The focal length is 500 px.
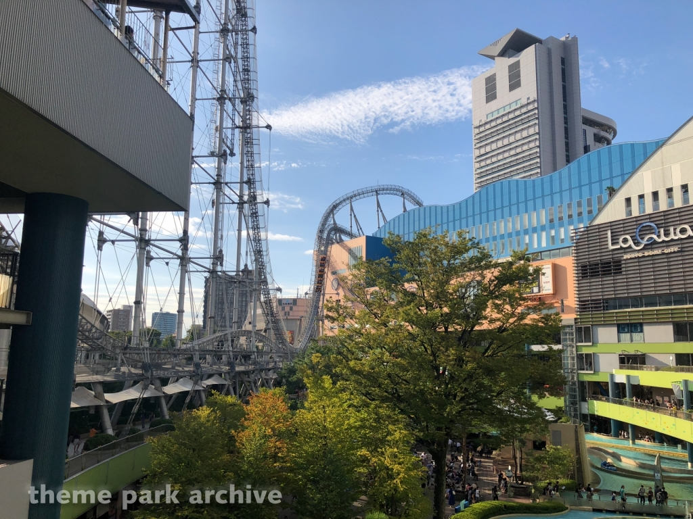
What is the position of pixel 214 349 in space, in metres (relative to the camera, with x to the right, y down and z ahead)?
(-10.90, 7.39, 40.97)

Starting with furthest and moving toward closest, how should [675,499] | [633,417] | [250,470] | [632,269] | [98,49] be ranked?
[632,269], [633,417], [675,499], [250,470], [98,49]

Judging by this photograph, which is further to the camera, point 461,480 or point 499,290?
point 461,480

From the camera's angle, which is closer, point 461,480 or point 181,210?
point 181,210

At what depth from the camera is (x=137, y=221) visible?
1264 inches

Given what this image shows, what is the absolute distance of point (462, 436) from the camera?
2119 cm

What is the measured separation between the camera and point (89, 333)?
976 inches

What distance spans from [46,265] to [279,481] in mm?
9630

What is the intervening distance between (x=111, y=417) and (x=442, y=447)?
24.6 meters

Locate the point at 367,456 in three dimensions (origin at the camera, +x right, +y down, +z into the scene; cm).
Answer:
(67, 637, 1605)

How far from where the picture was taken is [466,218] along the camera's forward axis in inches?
2891

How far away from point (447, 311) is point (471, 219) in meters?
58.1

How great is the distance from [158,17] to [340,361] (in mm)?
23797

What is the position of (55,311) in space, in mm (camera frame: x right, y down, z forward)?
(-8107, 1463, 13867)

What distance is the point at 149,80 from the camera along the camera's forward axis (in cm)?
1455

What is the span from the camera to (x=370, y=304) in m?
17.5

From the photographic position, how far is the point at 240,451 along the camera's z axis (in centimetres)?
1719

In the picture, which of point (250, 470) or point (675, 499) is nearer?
point (250, 470)

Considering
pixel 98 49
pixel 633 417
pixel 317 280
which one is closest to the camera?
pixel 98 49

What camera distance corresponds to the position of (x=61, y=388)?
45.5 ft

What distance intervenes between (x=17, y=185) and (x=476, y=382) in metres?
14.4

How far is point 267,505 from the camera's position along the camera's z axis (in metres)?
14.9

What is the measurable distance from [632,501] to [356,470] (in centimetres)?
1451
